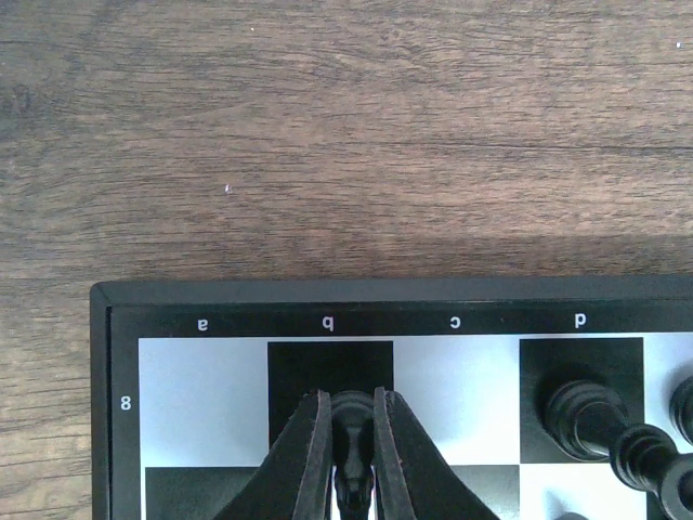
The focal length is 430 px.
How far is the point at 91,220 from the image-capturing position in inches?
4.90

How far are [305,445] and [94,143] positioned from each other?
0.363 ft

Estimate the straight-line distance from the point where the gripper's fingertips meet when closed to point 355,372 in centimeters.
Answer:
1.4

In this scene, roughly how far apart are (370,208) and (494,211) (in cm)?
3.6

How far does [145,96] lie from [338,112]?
0.188 ft

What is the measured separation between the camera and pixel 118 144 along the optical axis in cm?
12.5

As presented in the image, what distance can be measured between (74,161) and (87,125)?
0.012m

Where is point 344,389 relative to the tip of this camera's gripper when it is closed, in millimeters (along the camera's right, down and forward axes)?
(-2, -3, 12)

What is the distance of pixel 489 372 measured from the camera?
10.6cm

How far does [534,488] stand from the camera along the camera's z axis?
0.348 ft

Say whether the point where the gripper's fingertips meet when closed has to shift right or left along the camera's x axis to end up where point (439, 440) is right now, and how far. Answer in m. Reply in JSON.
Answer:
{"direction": "right", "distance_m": 0.022}

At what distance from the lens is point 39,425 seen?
4.87 inches

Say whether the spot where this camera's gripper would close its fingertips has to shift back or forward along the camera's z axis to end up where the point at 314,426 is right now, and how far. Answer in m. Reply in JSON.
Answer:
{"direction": "back", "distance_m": 0.021}

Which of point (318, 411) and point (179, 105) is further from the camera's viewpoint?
point (179, 105)

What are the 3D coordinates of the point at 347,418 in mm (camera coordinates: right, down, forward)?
(-1, 33, 92)

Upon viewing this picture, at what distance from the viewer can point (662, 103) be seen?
4.87 inches

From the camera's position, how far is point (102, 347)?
107 mm

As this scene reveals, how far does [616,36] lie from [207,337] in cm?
14.5

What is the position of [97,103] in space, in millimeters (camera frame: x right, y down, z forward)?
(-75, -48, 125)

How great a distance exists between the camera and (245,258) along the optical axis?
0.124m

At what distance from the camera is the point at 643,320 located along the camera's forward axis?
0.106 meters

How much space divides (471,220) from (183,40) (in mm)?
100

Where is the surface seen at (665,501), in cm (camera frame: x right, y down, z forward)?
(5.2, 3.9, 6.9)

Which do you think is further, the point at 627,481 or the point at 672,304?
the point at 672,304

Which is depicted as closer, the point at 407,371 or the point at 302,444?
the point at 302,444
